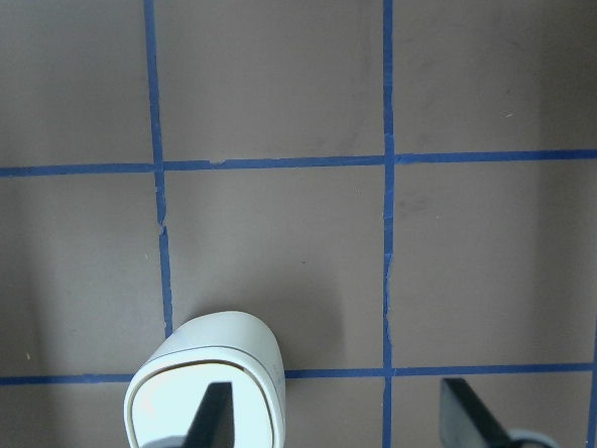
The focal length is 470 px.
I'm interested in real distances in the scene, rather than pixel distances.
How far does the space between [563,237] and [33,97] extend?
0.58m

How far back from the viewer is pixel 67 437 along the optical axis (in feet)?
1.78

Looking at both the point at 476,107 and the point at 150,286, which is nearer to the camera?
the point at 476,107

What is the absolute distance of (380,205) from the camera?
49.6cm

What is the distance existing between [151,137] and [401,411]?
409 millimetres

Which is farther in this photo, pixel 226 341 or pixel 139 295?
pixel 139 295

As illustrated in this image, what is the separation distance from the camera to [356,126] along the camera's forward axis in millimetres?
483

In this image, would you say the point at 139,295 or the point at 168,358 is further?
the point at 139,295

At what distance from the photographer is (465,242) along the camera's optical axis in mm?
500

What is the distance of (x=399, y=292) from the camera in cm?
51.0

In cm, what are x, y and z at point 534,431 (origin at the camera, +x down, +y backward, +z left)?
(23.9, -53.0, -27.3)

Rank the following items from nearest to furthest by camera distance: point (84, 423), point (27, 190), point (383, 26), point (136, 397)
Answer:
point (136, 397) < point (383, 26) < point (27, 190) < point (84, 423)

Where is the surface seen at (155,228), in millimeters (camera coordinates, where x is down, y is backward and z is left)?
(5, -503, 153)

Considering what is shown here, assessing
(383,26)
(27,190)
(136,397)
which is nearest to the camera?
(136,397)

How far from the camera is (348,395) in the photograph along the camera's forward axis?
0.53 meters

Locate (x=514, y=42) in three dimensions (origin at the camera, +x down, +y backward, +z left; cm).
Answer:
(-18.3, -46.8, -21.8)

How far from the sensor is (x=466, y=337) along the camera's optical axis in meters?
0.52

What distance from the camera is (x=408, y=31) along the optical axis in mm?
468

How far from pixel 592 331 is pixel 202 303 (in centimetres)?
43.5

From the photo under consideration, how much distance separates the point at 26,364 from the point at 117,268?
0.16m

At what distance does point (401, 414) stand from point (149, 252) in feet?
1.11

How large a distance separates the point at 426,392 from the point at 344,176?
0.862 ft

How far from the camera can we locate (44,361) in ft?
1.73
